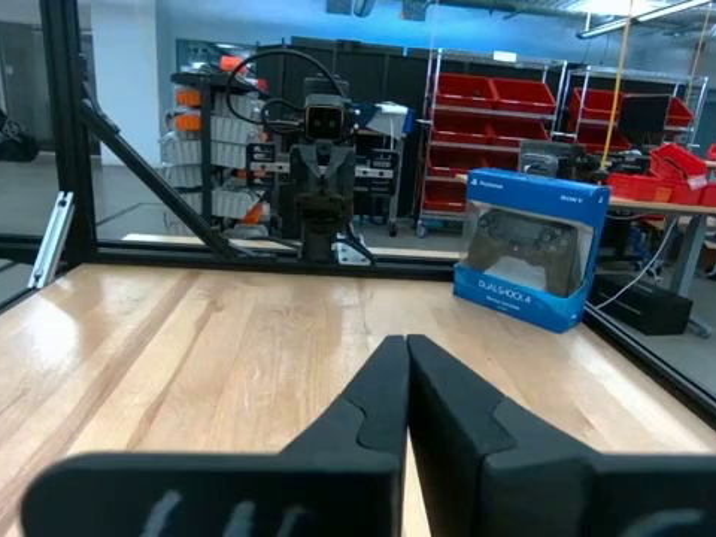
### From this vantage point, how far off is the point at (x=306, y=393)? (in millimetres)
430 mm

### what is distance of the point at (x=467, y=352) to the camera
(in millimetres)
525 mm

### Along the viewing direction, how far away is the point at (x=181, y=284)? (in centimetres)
65.8 cm

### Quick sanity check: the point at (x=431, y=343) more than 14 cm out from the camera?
no

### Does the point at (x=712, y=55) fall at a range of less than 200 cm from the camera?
no

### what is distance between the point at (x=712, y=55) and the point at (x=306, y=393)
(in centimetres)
538.4 cm

